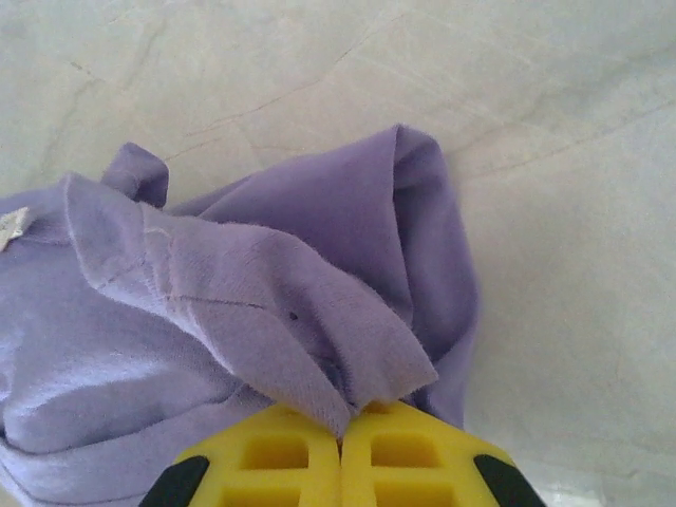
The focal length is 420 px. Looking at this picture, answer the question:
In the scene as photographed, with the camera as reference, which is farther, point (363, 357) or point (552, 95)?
point (552, 95)

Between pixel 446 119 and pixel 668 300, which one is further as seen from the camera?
pixel 446 119

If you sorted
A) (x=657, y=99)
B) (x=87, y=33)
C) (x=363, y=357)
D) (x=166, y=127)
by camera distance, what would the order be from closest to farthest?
(x=363, y=357), (x=657, y=99), (x=166, y=127), (x=87, y=33)

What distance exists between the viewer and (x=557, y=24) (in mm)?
128

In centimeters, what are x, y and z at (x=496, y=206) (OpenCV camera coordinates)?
(5.5, -1.6, 13.9)

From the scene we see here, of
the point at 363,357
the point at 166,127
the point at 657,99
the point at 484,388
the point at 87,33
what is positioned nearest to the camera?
the point at 363,357

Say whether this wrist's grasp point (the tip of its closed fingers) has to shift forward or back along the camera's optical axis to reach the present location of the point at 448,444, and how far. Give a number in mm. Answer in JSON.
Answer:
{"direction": "back", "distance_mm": 27}

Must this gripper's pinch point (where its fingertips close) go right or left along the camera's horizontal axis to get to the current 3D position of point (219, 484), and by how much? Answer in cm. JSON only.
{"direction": "left", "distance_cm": 1.7}

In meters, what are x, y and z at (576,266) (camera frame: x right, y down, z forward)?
(0.077, 0.004, 0.130)

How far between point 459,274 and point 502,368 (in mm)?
36

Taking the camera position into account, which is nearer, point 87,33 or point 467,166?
point 467,166

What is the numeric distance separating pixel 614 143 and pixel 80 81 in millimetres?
255

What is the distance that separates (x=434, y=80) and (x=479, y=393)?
0.111 meters

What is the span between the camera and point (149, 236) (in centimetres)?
8.4

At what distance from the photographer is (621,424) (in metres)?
0.127

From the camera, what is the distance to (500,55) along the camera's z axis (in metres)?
0.136

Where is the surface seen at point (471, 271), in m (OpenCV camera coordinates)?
(0.046, 0.006, 0.139)

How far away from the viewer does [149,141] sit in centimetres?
20.7

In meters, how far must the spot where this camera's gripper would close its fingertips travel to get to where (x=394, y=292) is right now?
0.047

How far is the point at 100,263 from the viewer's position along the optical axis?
0.084m

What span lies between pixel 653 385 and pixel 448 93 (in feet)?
0.368

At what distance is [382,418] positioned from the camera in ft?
0.246

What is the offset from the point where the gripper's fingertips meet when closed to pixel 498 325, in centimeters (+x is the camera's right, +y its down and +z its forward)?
(5.5, -1.1, 4.9)

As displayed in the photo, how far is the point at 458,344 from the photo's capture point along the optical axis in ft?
0.450

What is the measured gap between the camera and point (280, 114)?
0.173 metres

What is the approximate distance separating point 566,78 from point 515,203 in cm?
4.1

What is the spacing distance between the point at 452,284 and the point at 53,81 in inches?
9.87
